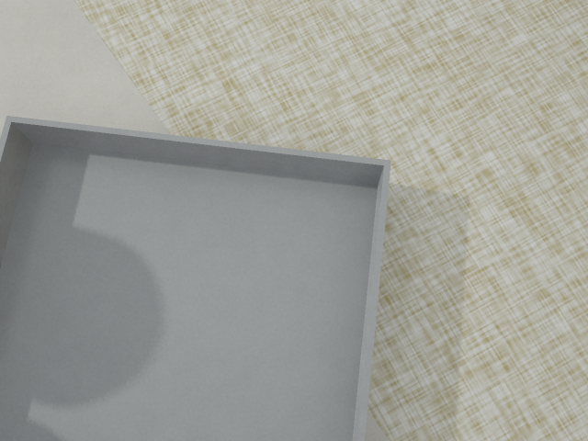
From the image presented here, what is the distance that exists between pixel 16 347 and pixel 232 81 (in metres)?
0.167

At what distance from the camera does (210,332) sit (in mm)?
299

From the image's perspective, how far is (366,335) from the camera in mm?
280

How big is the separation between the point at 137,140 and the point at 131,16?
3.45 inches

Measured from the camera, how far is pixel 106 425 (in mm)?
288

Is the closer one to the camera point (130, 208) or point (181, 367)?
point (181, 367)

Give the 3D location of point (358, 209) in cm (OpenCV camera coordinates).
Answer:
(3.1, -0.6, 31.5)

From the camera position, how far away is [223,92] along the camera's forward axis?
337 millimetres

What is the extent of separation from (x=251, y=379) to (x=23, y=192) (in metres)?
0.145

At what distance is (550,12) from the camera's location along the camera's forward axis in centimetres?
34.8

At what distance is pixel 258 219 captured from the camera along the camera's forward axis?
31.4cm

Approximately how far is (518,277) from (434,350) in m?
0.054

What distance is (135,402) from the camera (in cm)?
29.1

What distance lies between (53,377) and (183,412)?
0.061 m

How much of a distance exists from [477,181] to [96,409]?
20.9 cm

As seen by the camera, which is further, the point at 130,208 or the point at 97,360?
the point at 130,208

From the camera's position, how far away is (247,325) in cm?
30.0

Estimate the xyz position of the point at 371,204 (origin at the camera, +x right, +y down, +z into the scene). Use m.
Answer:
(0.038, -0.008, 0.316)

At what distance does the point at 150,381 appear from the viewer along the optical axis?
0.293 m

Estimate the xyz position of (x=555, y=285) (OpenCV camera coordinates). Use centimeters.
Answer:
(12.3, 3.1, 30.7)
